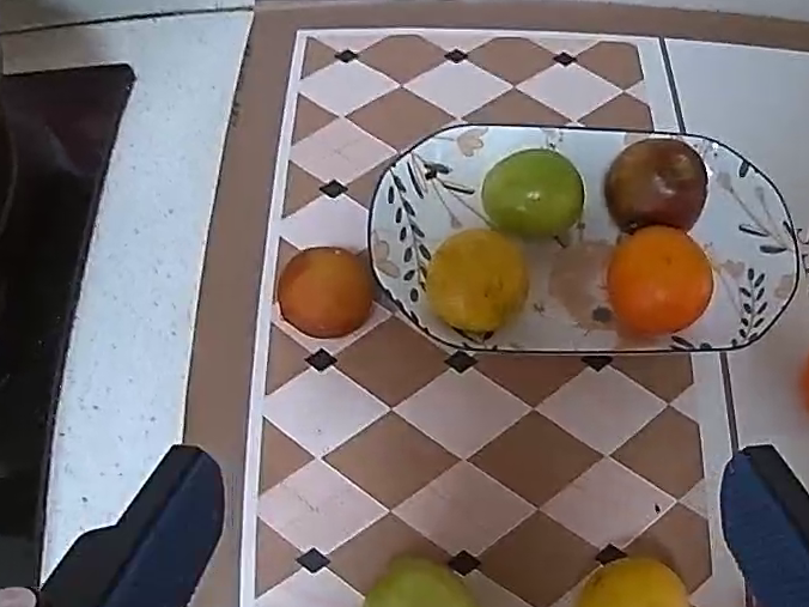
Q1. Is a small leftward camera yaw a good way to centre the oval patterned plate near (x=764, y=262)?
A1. no

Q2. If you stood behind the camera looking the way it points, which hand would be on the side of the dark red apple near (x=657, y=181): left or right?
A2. right

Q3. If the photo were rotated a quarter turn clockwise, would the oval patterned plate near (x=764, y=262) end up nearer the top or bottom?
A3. bottom

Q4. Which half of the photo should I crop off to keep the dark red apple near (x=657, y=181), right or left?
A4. left

